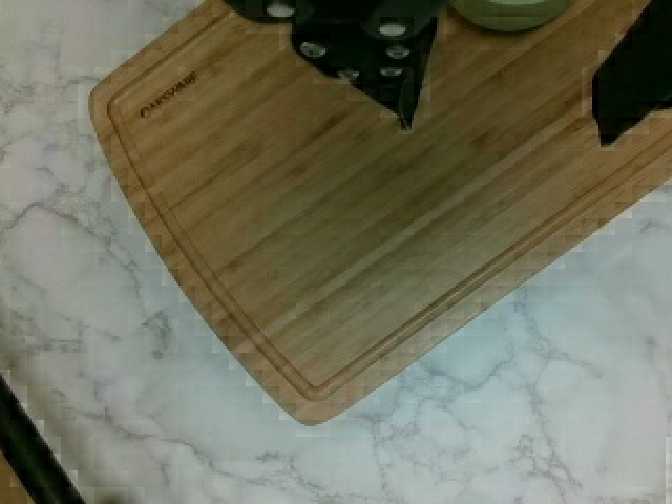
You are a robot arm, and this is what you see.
Can you measure the point at 366,309 to the point at 523,116?
(A) 102 millimetres
(B) 170 millimetres
Answer:
(B)
What is the direct line distance between the point at 633,475 and the cutting board located at 368,211?
(A) 388 millimetres
(B) 250 millimetres
Answer:
(B)
Need depth of the cutting board located at 368,211 from the camera.
(A) 657 millimetres
(B) 447 millimetres
Answer:
(B)
So is the point at 366,309 further from the camera than 190 millimetres, would you say?
(A) No
(B) Yes
Answer:
(B)
Report the depth value at the point at 108,448.
(A) 1090 millimetres
(B) 1651 millimetres
(C) 719 millimetres
(D) 475 millimetres
Answer:
(D)
